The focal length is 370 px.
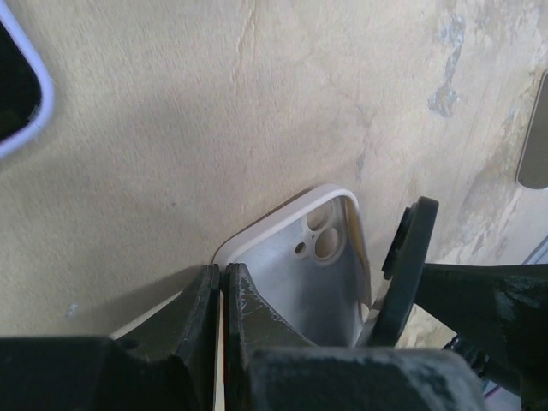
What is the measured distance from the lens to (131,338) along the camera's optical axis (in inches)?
2.95

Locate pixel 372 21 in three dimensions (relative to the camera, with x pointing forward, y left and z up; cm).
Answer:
(17.6, -4.6, 8.6)

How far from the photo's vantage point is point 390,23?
0.605 ft

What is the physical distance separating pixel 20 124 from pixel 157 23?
5.3cm

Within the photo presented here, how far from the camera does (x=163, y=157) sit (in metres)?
0.13

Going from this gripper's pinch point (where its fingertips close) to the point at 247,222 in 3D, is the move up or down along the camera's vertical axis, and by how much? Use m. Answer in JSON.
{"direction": "up", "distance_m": 0.019}

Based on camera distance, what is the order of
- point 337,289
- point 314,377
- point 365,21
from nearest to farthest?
point 314,377, point 365,21, point 337,289

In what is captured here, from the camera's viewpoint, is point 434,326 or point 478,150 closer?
point 478,150

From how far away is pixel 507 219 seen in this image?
1.241 feet

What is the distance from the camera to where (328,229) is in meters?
0.18

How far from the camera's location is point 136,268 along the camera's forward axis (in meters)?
0.13

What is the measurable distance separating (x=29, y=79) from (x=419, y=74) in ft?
0.64

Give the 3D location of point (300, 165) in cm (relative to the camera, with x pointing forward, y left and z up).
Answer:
(17.0, -1.1, 1.8)

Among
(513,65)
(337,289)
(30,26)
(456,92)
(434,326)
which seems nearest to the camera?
(30,26)

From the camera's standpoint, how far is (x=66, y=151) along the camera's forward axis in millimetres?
105

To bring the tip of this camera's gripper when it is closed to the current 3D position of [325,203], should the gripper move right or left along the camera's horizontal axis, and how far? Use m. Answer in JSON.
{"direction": "right", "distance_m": 0.044}

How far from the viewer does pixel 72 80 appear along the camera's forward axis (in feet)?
0.33

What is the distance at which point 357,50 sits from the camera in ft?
0.57

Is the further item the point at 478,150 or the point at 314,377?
the point at 478,150

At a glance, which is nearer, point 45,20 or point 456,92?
point 45,20

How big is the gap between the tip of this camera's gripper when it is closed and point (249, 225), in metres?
0.02

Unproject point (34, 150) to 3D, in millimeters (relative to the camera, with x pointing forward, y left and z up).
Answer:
(99, 68, 16)

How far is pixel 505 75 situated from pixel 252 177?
238 millimetres

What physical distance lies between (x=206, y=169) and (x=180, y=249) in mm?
33

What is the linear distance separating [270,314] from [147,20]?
9.4 cm

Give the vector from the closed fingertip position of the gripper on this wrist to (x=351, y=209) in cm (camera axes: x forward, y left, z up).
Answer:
(3.7, -5.7, 2.4)

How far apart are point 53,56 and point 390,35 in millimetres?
155
